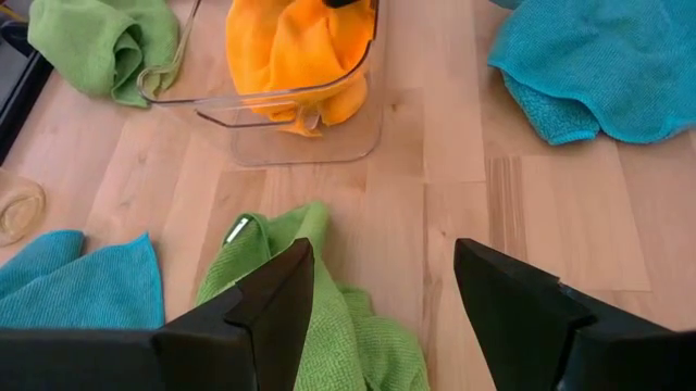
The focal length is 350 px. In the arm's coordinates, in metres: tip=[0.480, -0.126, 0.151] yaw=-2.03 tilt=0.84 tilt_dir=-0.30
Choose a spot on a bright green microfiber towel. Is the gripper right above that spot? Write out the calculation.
Bright green microfiber towel: at (383, 364)
Going straight down, the gripper lands at: (407, 326)
Gap right in the picture ≈ -0.014 m
Gap up in the picture ≈ -0.025 m
Picture right, in the arm's axes = (cos(yaw), sin(yaw)) = (cos(-2.03), sin(-2.03)) = (-0.443, -0.896)
Picture up, in the arm's axes = (-sin(yaw), cos(yaw)) = (0.896, -0.443)
Move = gap right × picture right + gap up × picture up = -0.014 × (-0.443, -0.896) + (-0.025) × (0.896, -0.443) = (-0.016, 0.024) m
Target = tip + move = (0.480, -0.126) + (-0.016, 0.024) = (0.464, -0.102) m
Distance to move = √((-0.016)² + 0.024²) = 0.029 m
Lined up (within 0.02 m)? 0.029 ≥ 0.02, so no
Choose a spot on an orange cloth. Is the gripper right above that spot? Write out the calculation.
Orange cloth: at (298, 39)
Going straight down, the gripper lands at: (407, 326)
Gap right in the picture ≈ -0.064 m
Gap up in the picture ≈ 0.205 m
Picture right, in the arm's axes = (cos(yaw), sin(yaw)) = (cos(-2.03), sin(-2.03)) = (-0.443, -0.896)
Picture up, in the arm's axes = (-sin(yaw), cos(yaw)) = (0.896, -0.443)
Move = gap right × picture right + gap up × picture up = -0.064 × (-0.443, -0.896) + 0.205 × (0.896, -0.443) = (0.212, -0.033) m
Target = tip + move = (0.480, -0.126) + (0.212, -0.033) = (0.692, -0.159) m
Distance to move = √(0.212² + (-0.033)²) = 0.215 m
Lined up (within 0.02 m)? 0.215 ≥ 0.02, so no
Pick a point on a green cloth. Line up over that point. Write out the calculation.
Green cloth: at (102, 38)
Going straight down, the gripper lands at: (407, 326)
Gap right in the picture ≈ -0.300 m
Gap up in the picture ≈ 0.298 m
Picture right, in the arm's axes = (cos(yaw), sin(yaw)) = (cos(-2.03), sin(-2.03)) = (-0.443, -0.896)
Picture up, in the arm's axes = (-sin(yaw), cos(yaw)) = (0.896, -0.443)
Move = gap right × picture right + gap up × picture up = -0.300 × (-0.443, -0.896) + 0.298 × (0.896, -0.443) = (0.400, 0.137) m
Target = tip + move = (0.480, -0.126) + (0.400, 0.137) = (0.880, 0.011) m
Distance to move = √(0.400² + 0.137²) = 0.423 m
Already lined up (within 0.02 m)? 0.423 ≥ 0.02, so no
